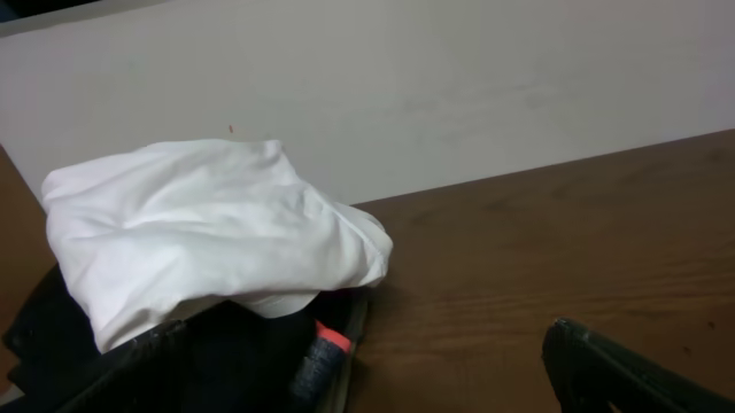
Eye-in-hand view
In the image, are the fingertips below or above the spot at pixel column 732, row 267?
below
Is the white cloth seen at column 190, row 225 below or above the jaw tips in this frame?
above
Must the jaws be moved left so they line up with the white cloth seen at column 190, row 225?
yes
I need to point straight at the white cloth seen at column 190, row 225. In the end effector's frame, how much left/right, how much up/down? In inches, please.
4.5 inches to the left and 1.7 inches down
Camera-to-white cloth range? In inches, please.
9.4 inches
